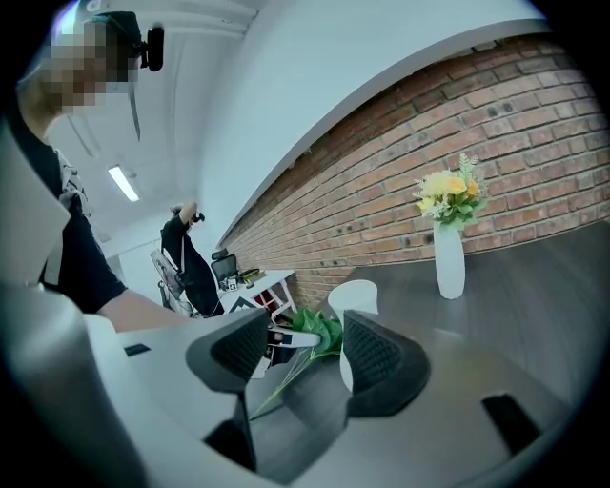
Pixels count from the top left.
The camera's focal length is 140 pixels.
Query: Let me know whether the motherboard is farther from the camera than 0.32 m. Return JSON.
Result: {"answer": null}
Query: Do you have the empty vase in sight? Return JSON.
Result: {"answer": true}
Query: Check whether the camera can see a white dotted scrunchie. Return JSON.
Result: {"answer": false}
Query: Find a person. Give the pixel, then the depth in metres. Return JSON.
Result: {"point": [186, 258], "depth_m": 0.94}
